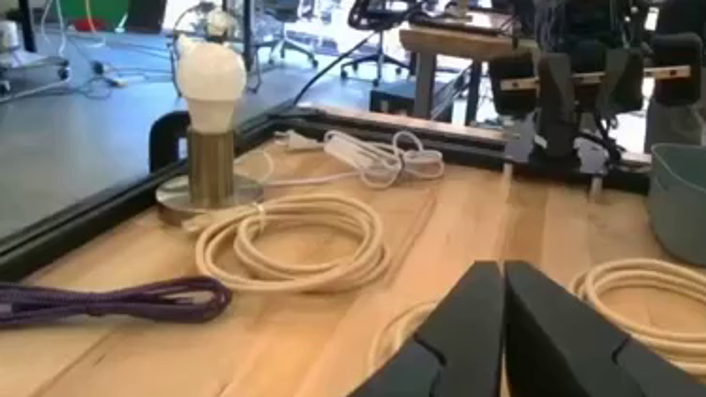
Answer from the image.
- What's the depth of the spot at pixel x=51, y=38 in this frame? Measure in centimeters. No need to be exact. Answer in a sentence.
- The z-distance from the camera to the spot at pixel x=51, y=38 is 485 cm.
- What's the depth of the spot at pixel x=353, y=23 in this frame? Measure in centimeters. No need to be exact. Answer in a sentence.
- The z-distance from the camera to the spot at pixel x=353, y=23 is 442 cm.
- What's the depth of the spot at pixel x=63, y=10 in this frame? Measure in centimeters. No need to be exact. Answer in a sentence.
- The z-distance from the camera to the spot at pixel x=63, y=10 is 494 cm.
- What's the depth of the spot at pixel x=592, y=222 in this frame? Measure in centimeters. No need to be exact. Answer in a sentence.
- The z-distance from the camera to the spot at pixel x=592, y=222 is 61 cm.
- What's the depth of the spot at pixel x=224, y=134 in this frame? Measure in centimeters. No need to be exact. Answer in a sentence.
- The z-distance from the camera to the spot at pixel x=224, y=134 is 58 cm.
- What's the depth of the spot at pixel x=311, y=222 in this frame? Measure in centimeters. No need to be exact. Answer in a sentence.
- The z-distance from the camera to the spot at pixel x=311, y=222 is 58 cm.
